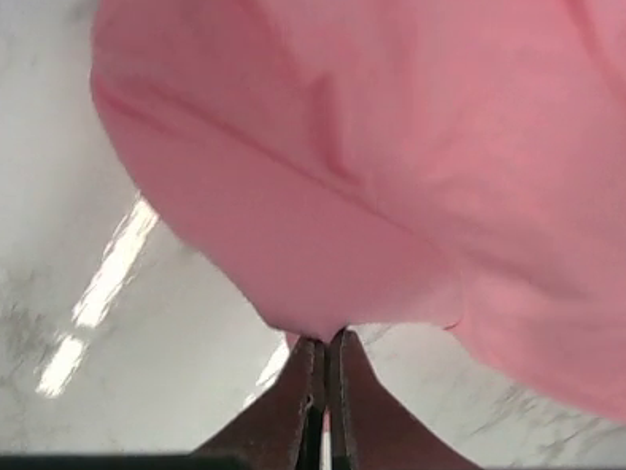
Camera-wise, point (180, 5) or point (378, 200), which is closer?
Point (180, 5) is in front.
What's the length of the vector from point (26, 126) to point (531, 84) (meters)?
Around 0.261 m, point to point.
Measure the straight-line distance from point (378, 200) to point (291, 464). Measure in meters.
It's about 0.273 m.
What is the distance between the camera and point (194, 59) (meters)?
Depth: 0.273 m.
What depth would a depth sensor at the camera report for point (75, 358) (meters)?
About 0.295 m.
